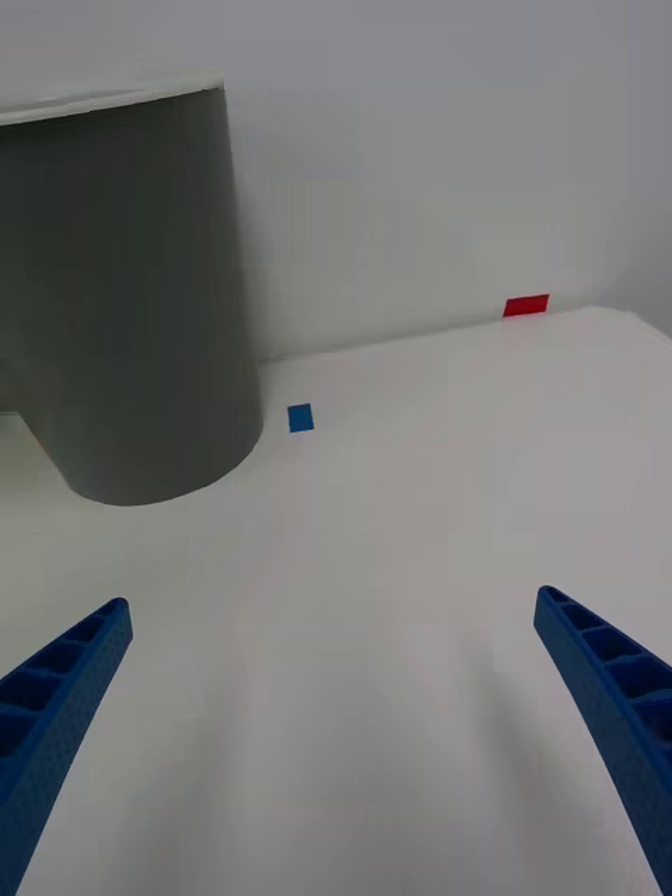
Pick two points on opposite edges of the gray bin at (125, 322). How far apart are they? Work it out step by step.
Real size ≈ 23.1 cm
Edge pixels: (99, 110), (144, 502)
Size in pixels = √((144 - 99)² + (502 - 110)²) = 395 px
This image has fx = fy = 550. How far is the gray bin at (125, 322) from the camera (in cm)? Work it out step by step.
Depth = focal length × real size / size in pixels = 550 × 23.1 / 395 = 32.2 cm
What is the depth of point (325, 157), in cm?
42.7
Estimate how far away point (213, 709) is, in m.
0.254
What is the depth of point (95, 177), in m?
0.251
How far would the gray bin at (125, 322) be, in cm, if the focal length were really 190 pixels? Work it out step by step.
Depth = focal length × real size / size in pixels = 190 × 23.1 / 395 = 11.1 cm
